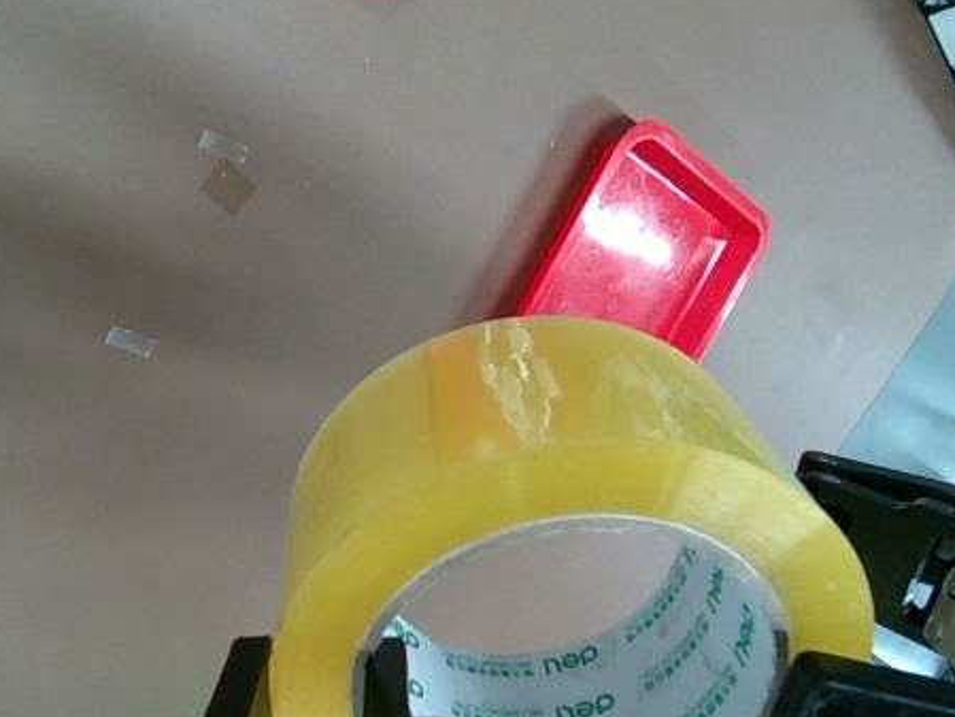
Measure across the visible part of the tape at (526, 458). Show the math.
Physical size ≈ 9.9 cm
Opposite edges: (288, 566), (864, 579)
Apparent size = √((864 − 288)² + (579 − 566)²) = 576 px
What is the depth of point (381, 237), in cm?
58.6
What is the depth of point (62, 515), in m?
0.550
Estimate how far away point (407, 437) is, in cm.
14.0
